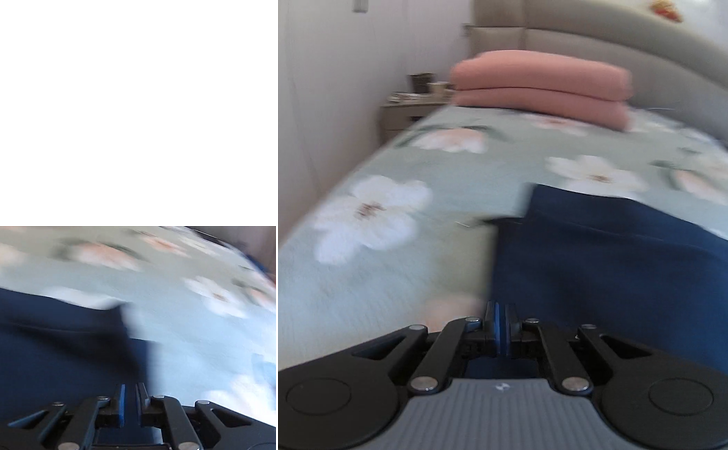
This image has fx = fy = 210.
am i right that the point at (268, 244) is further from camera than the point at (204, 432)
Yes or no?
yes

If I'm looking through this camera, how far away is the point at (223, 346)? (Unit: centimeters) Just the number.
35.7

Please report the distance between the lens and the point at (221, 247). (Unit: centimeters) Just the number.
110.0

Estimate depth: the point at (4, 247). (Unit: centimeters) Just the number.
39.8

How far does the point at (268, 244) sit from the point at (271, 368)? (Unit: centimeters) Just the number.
175.9

